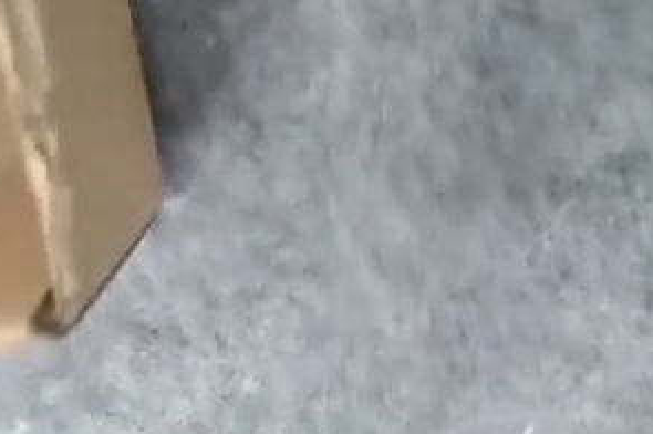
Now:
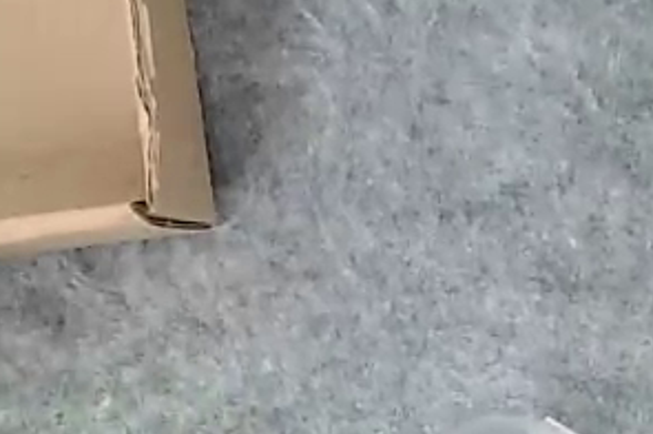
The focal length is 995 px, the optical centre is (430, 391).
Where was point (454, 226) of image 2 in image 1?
[530, 213]
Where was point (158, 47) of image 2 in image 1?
[60, 2]
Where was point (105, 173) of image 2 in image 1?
out of view
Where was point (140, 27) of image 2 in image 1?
out of view
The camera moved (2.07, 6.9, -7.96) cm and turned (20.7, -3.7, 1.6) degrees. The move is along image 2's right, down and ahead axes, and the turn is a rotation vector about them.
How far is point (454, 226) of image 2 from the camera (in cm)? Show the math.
In image 1: (530, 213)
Lens distortion: small
Without the rotation = (530, 213) rotated by (-20.7, 3.7, -1.6) degrees = (596, 573)
Parallax in y = 573 - 226 = 347 px
Pixels from centre = 573 - 391 = 182 px
Depth = (focal length * move down - pixels from centre * move ahead) / parallax = (995 * 6.9 - 182 * (-7.96)) / 347 = (6865.5 - (-1448.72)) / 347 = 8314.22 / 347 = 24.0 cm
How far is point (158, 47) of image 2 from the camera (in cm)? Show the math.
In image 1: (60, 2)
Lens distortion: small
Without the rotation = (60, 2) rotated by (-20.7, 3.7, -1.6) degrees = (149, 392)
Parallax in y = 392 - 47 = 345 px
Pixels from centre = 392 - 391 = 1 px
Depth = (focal length * move down - pixels from centre * move ahead) / parallax = (995 * 6.9 - 1 * (-7.96)) / 345 = (6865.5 - (-7.96)) / 345 = 6873.46 / 345 = 19.9 cm
